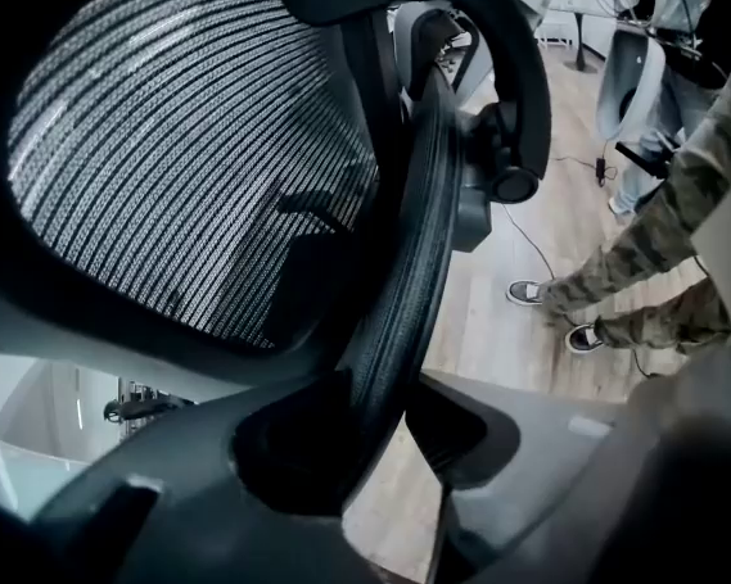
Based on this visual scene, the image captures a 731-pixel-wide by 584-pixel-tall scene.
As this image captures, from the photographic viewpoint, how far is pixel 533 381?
59.7cm

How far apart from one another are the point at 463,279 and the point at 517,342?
0.38m

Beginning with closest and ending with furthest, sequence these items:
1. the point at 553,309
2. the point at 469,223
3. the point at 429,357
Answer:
the point at 469,223 → the point at 553,309 → the point at 429,357

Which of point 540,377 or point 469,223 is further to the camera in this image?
point 540,377

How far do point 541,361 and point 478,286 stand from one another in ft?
1.40

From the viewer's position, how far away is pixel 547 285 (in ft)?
1.93

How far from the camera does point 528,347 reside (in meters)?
0.65

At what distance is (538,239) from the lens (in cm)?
71.2

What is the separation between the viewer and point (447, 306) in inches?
34.53

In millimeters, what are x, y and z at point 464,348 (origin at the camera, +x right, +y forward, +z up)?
(435, 787, -256)

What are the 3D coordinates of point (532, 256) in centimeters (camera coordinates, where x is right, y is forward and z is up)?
(77.5, 71.6, 15.7)

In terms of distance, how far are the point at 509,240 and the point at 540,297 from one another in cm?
32.2

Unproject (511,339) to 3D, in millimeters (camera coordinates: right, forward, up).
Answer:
(615, 691, -211)

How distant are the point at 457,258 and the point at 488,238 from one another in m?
0.19

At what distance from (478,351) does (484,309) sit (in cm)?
18.5

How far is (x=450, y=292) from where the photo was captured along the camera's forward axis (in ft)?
2.91

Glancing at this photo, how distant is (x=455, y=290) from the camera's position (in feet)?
2.87

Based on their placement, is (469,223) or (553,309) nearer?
(469,223)

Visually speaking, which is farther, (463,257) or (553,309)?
(463,257)

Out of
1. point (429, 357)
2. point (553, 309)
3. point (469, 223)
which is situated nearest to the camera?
point (469, 223)

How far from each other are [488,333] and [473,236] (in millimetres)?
782

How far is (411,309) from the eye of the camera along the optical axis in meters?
0.08

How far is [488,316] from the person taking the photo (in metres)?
0.77
